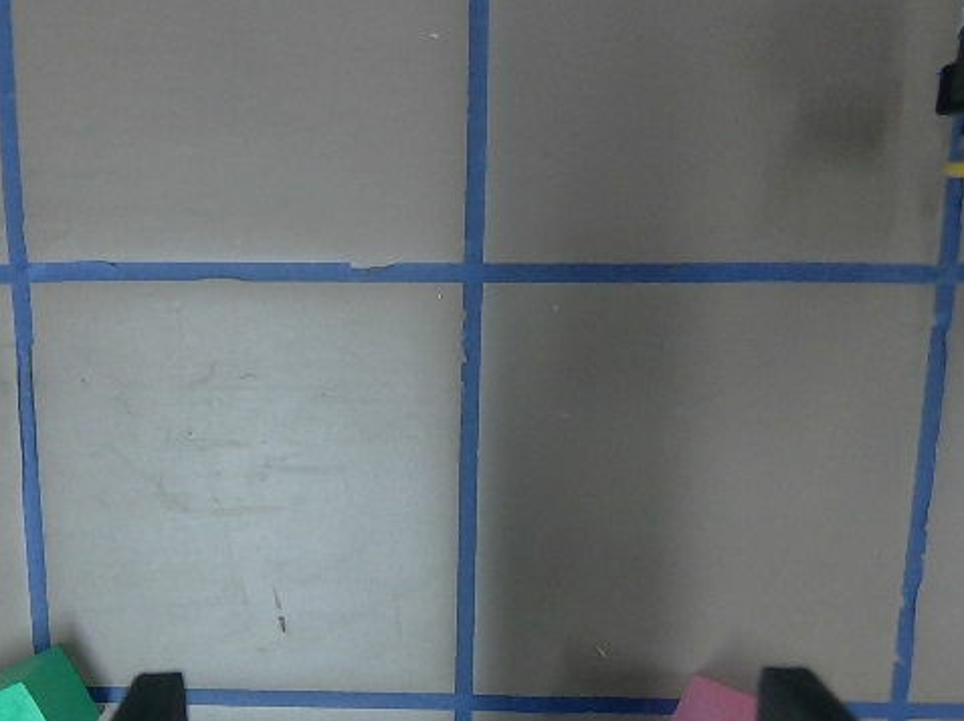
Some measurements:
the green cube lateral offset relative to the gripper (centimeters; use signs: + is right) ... -21.4
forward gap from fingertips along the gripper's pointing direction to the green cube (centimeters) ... 30.3
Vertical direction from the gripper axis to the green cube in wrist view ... down
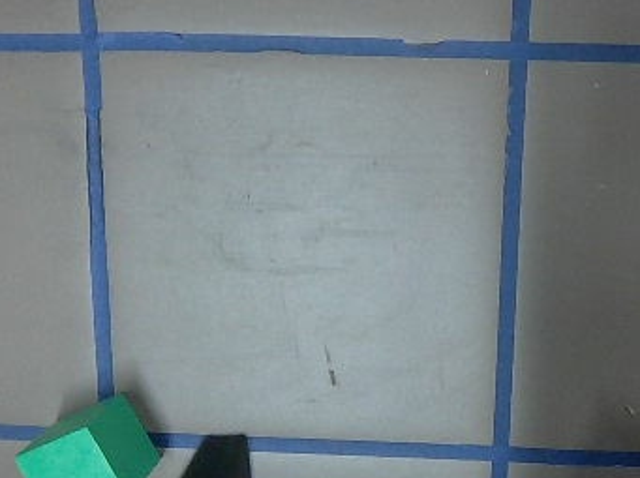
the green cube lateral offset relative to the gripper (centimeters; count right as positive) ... -21.9
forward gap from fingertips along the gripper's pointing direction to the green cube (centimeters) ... 30.0
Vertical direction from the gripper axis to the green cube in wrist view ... down
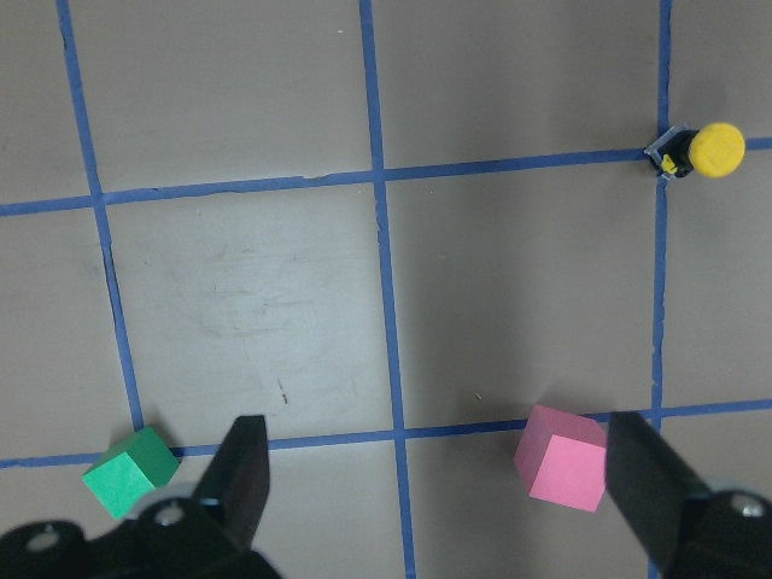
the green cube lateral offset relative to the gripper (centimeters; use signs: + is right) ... -23.8
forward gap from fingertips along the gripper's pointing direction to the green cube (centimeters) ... 28.5
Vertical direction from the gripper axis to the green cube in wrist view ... down
